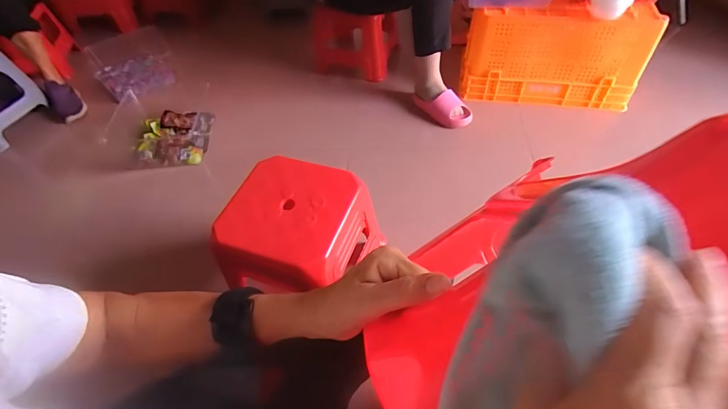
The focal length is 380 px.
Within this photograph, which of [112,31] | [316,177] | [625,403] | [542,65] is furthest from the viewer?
[112,31]

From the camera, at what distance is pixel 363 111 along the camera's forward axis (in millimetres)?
1405

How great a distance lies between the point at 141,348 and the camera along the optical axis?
325 mm

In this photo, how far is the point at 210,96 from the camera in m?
1.385

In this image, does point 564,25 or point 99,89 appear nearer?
point 564,25

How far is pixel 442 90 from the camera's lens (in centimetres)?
132.0

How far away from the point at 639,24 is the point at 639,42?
5.6 cm

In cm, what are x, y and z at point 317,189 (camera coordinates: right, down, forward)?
(-9.2, -2.9, 73.5)

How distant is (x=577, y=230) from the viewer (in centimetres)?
16.3

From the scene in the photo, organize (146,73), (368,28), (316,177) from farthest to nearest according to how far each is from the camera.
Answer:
1. (146,73)
2. (368,28)
3. (316,177)

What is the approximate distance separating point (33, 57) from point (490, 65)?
1640 millimetres

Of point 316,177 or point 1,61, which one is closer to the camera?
point 316,177

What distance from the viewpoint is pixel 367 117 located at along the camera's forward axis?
1397 millimetres

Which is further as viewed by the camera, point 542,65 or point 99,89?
point 99,89

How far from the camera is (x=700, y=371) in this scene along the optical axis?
0.464 ft

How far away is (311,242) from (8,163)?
1466 millimetres

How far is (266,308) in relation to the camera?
12.36 inches

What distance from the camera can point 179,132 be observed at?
132.9cm

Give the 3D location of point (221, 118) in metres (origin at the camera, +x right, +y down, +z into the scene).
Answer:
(-0.529, -0.319, 1.397)

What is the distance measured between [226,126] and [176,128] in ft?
0.551

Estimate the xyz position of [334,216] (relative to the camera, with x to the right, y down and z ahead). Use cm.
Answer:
(-5.7, 2.2, 70.9)

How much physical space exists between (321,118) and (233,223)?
2.729 ft

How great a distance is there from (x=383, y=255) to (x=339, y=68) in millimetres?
1375
